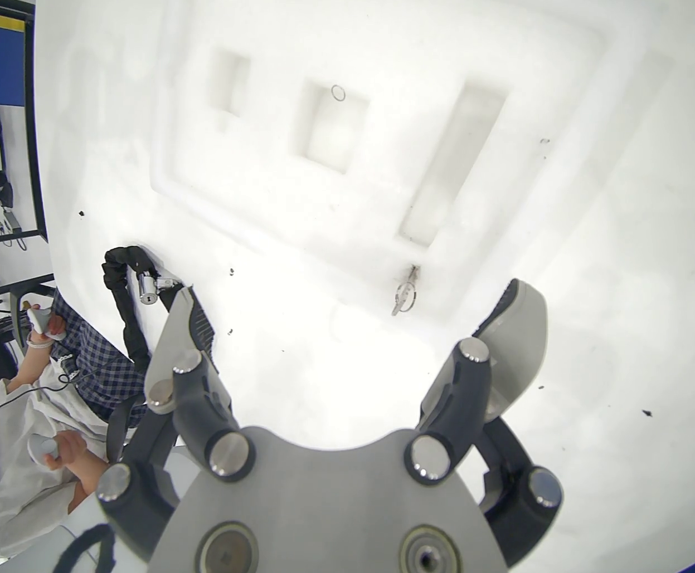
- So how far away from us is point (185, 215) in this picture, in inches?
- 11.4 inches.
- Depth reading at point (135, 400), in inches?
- 24.8 inches.
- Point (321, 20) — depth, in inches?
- 5.9 inches.
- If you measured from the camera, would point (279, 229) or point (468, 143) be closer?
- Point (468, 143).
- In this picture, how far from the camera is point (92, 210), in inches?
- 14.4 inches.
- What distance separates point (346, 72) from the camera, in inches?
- 6.2 inches.
